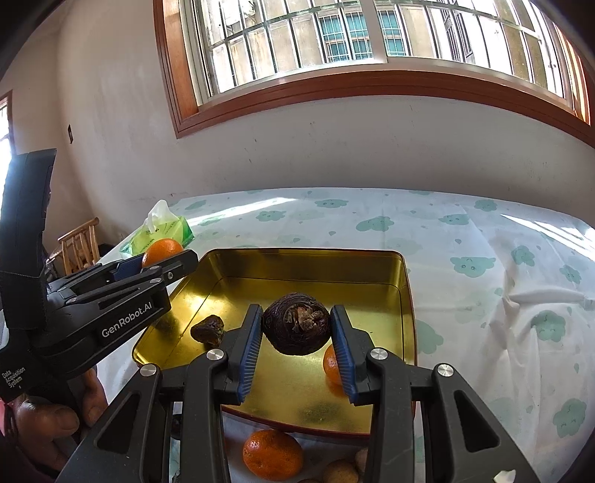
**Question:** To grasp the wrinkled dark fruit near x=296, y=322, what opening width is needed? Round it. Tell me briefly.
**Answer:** The wrinkled dark fruit near x=296, y=322 has a width of 3 centimeters.

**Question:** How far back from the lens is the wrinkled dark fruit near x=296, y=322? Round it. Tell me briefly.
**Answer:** The distance between the lens and the wrinkled dark fruit near x=296, y=322 is 10 centimeters.

